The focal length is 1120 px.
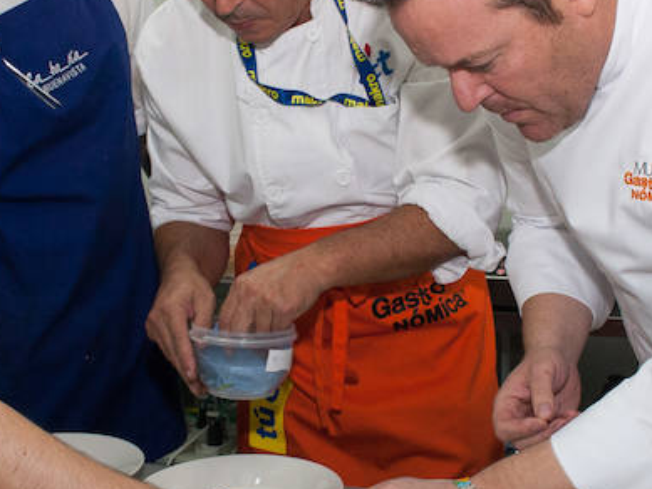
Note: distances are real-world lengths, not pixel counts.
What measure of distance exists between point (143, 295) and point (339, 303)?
0.53 m

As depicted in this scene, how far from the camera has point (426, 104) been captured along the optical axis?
6.51 feet

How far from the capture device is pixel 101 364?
230cm

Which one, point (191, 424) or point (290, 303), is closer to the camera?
point (290, 303)

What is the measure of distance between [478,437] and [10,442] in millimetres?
1091

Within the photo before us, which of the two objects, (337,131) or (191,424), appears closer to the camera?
(337,131)

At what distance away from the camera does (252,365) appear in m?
1.69

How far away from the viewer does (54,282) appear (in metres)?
2.24

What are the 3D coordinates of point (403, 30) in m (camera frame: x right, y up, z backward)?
(0.10, 0.27, -1.41)

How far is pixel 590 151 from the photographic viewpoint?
4.96 ft

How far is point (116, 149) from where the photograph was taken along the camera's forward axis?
2.28 metres

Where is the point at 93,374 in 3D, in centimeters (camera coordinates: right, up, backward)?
(-48, -27, -230)

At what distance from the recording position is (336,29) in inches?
79.0

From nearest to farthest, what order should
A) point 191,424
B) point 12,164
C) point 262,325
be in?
point 262,325 → point 12,164 → point 191,424

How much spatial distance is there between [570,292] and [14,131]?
1.11 meters

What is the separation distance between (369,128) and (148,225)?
0.61 m

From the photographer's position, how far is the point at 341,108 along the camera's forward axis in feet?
6.62

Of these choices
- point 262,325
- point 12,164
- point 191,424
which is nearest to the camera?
point 262,325

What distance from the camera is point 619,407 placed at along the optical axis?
1.29 metres

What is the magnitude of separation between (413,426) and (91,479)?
2.97ft

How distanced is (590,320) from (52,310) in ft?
3.50

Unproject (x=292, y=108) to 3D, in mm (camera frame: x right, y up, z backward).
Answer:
(-61, 249, -2030)

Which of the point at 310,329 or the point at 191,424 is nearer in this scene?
the point at 310,329
